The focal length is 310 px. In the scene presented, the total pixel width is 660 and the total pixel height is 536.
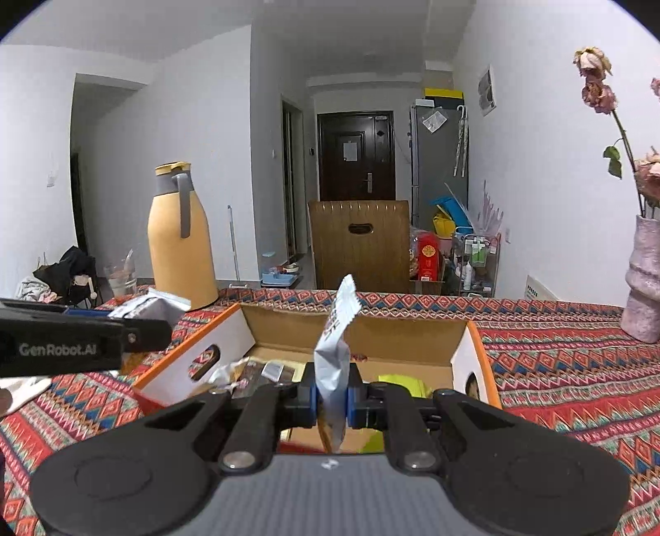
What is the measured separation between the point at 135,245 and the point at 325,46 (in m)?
3.336

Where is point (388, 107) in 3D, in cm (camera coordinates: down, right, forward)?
(-287.5, 86.1, 394.2)

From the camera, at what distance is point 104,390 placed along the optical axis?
0.332 metres

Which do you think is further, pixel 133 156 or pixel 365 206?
pixel 133 156

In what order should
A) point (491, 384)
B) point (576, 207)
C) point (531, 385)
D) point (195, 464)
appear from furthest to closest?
point (576, 207) > point (531, 385) > point (491, 384) > point (195, 464)

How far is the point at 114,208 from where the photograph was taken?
9.727ft

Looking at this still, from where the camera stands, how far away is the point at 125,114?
2.510 m

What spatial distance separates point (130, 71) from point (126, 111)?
56.3 cm

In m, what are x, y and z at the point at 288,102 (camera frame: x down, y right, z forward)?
(-2.397, -0.521, 3.197)

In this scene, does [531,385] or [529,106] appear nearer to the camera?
[531,385]

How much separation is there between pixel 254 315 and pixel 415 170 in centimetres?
273.2

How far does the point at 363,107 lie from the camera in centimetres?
401.6

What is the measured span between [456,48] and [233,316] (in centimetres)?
350.3

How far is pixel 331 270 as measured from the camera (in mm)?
1158

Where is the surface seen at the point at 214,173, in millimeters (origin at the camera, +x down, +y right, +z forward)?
(-1188, -1118, 2625)

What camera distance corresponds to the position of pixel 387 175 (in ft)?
14.380

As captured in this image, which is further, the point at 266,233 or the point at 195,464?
the point at 266,233

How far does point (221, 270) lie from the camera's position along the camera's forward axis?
9.792 feet

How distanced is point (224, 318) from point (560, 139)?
133.8cm

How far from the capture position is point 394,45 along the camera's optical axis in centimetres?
268.4

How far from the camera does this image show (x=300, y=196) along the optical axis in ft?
13.020

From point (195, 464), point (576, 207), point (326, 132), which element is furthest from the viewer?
point (326, 132)

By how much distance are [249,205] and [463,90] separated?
243.1cm
